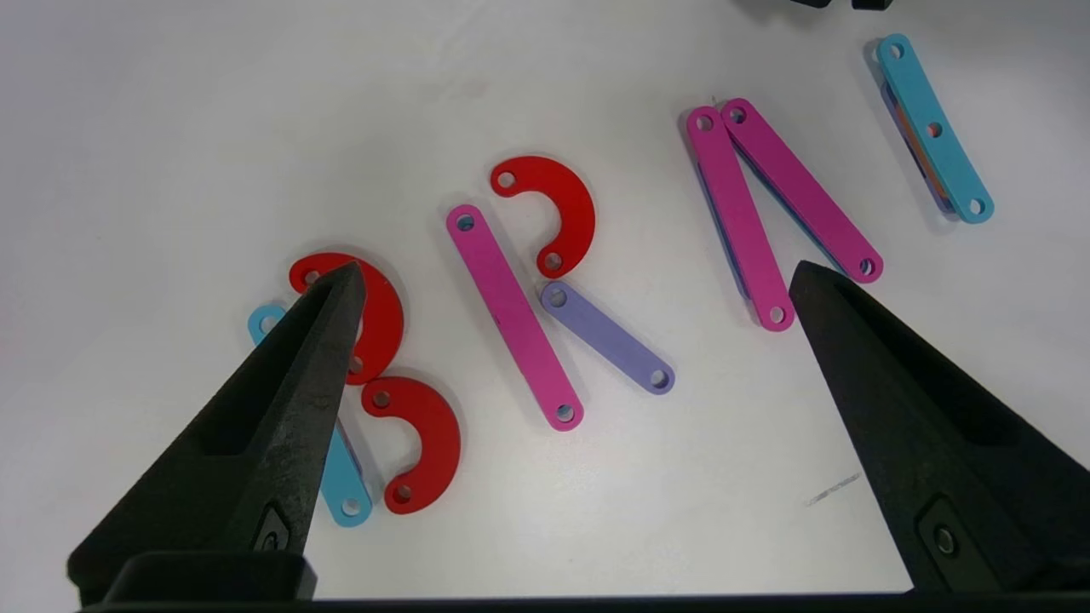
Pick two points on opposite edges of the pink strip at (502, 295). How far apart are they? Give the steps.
True size: about 13.2 cm
Edge pixels: (456, 207), (572, 428)
Size in the image = sqrt((572 - 456)^2 + (428 - 207)^2) = 250 px
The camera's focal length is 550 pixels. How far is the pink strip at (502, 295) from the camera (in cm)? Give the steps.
Distance from the camera = focal length * true size / size in the image = 550 * 13.2 / 250 = 29.0 cm
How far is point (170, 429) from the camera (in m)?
0.28
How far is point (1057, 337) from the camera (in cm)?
32.5
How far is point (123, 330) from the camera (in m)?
0.28
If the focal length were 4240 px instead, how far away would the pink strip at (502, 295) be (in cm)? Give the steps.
Distance from the camera = focal length * true size / size in the image = 4240 * 13.2 / 250 = 223.9 cm
